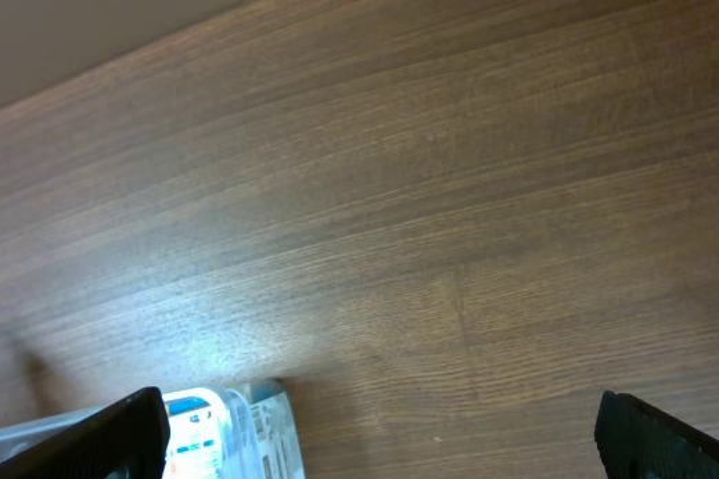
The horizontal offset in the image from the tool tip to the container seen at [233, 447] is 9.8cm left.
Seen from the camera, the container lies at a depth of 27.1cm.
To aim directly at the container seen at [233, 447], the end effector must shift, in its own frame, down.
